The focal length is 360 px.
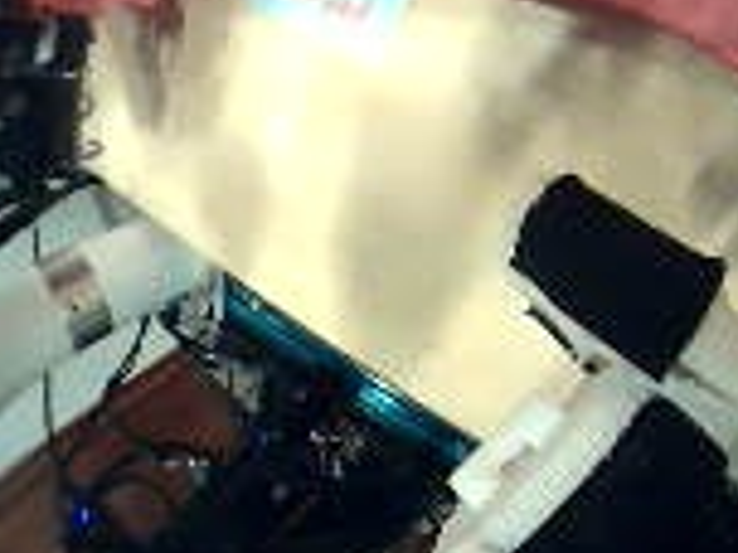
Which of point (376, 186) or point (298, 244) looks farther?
point (298, 244)

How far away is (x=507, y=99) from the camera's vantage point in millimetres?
142

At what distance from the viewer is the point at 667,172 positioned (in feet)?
0.388

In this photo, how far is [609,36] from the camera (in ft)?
0.360

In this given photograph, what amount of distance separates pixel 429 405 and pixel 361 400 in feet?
0.438

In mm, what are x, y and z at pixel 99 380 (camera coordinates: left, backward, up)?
(1226, -1385, -456)

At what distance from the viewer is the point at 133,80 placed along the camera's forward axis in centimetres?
26.2

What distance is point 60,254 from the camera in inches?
10.88

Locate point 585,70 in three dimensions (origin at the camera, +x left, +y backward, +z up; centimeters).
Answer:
(-8.5, -12.1, 8.3)

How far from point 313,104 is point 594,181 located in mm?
146

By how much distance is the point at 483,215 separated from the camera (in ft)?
0.556

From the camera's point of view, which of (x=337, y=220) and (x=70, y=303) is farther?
(x=70, y=303)

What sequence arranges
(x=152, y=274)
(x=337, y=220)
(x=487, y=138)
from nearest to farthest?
(x=487, y=138)
(x=337, y=220)
(x=152, y=274)

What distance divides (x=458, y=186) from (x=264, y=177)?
0.128 metres

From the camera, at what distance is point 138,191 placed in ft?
1.064

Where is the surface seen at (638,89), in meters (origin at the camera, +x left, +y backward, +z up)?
(-0.104, -0.113, 0.074)

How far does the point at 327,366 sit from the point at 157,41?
32.4cm

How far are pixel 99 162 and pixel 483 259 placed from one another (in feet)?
1.380

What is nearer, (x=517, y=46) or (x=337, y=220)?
(x=517, y=46)

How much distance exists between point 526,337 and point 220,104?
238 mm

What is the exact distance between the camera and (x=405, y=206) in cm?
18.8

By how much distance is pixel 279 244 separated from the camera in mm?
250

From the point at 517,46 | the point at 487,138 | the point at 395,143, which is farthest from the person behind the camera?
the point at 395,143
